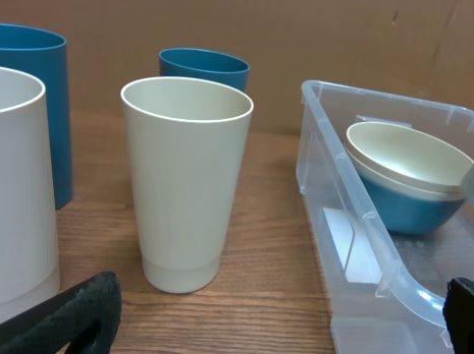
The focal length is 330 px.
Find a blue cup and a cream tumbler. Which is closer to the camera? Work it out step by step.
Blue cup: at (20, 55), depth ≈ 25.6 cm
Cream tumbler: at (197, 124), depth ≈ 19.9 cm
Compare the depths: 19.9 < 25.6
Answer: cream tumbler
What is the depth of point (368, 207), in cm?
21.3
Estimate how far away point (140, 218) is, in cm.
24.9
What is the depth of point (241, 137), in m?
0.229
